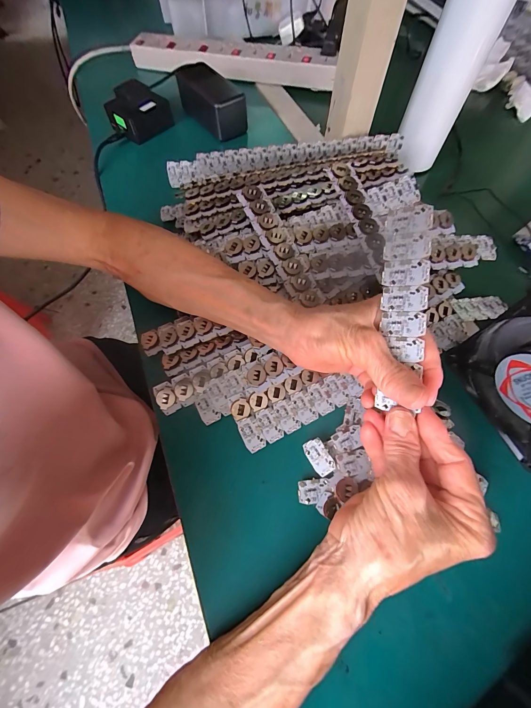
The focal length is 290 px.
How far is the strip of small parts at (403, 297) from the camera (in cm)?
20.5
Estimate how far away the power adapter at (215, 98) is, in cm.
44.4
